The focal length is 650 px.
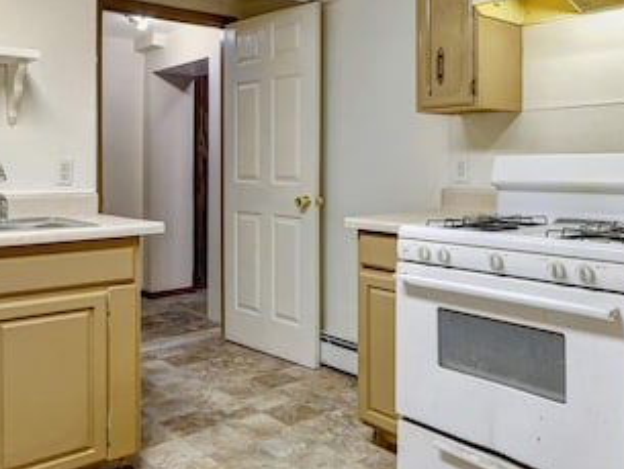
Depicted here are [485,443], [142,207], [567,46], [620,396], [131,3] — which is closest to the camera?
[620,396]

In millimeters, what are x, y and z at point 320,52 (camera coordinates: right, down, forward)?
(44, -1003, 3464)

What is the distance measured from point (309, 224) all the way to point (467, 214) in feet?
3.36

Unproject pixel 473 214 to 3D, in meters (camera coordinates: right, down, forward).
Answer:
(0.69, -0.10, 2.81)

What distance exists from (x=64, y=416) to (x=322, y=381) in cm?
149

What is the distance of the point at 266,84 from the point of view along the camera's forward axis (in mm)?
3740

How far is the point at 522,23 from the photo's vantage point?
8.53 ft

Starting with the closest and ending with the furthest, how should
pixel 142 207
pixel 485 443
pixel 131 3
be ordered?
1. pixel 485 443
2. pixel 131 3
3. pixel 142 207

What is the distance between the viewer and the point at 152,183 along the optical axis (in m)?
5.45

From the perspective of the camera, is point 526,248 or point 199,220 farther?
point 199,220

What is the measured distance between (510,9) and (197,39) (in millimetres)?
2821

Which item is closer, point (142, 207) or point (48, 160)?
point (48, 160)

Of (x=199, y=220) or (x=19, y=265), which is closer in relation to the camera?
(x=19, y=265)

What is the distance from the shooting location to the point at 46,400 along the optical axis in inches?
88.0

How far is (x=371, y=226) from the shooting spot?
2.56 meters

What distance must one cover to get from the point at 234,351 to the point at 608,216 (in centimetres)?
240

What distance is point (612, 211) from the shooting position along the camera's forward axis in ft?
7.54

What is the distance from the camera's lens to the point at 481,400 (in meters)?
2.05

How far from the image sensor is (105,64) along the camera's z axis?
520 cm

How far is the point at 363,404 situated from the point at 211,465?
0.63 m

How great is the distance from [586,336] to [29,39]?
2.41 m

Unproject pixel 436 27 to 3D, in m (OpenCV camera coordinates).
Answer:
(0.51, -0.85, 2.59)

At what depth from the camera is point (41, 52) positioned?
2734mm
